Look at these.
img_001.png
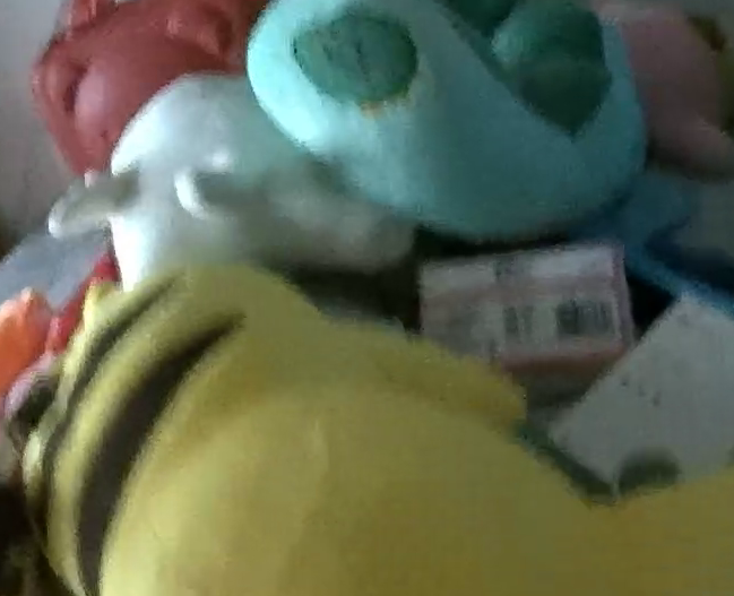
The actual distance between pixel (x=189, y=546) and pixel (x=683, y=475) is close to twenty centimetres.
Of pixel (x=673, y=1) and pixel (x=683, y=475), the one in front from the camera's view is pixel (x=683, y=475).
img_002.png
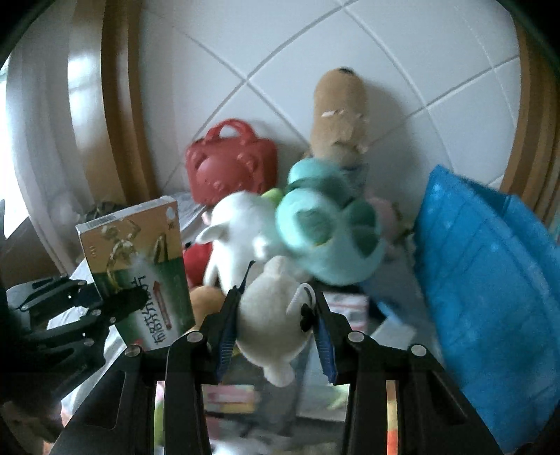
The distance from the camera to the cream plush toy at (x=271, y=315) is ten centimetres.
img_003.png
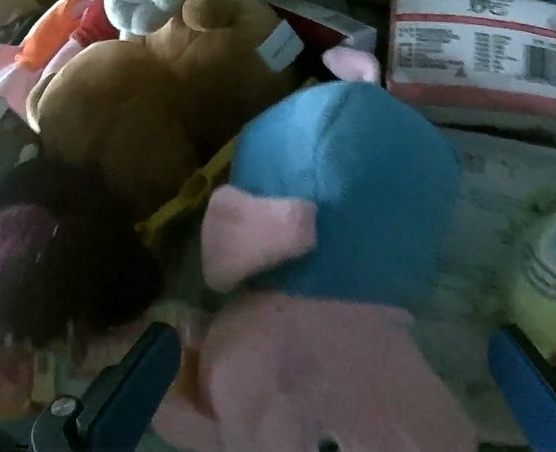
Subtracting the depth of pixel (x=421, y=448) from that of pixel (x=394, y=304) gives three centimetres.
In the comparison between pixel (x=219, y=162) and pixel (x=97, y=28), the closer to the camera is pixel (x=219, y=162).
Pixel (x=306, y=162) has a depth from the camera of thirteen centimetres.
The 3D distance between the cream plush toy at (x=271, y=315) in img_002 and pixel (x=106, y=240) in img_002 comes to eleven centimetres.
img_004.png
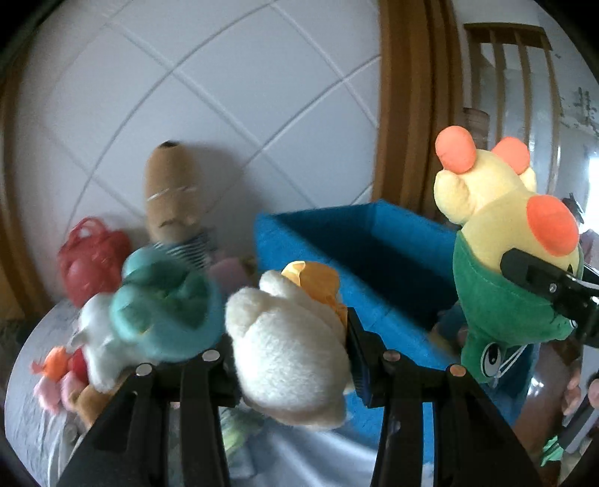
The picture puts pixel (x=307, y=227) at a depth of fifty-eight centimetres.
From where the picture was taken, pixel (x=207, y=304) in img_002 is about thirty-three centimetres away.
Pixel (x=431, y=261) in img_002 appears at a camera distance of thirty-eight centimetres.
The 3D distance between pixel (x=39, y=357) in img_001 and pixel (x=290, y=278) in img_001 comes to twenty-four centimetres.
